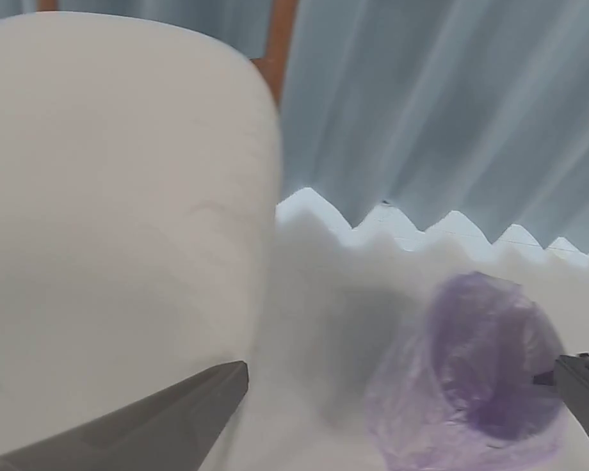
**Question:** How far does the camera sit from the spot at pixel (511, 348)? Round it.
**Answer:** 39 cm.

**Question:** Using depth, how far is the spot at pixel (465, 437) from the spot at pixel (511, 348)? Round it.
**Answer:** 17 cm.

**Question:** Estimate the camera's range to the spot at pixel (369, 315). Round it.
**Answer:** 63 cm.

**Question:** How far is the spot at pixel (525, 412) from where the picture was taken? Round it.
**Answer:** 31 cm.

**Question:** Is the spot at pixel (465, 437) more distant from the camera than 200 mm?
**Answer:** Yes.

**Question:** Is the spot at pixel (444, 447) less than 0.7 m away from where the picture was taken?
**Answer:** Yes.

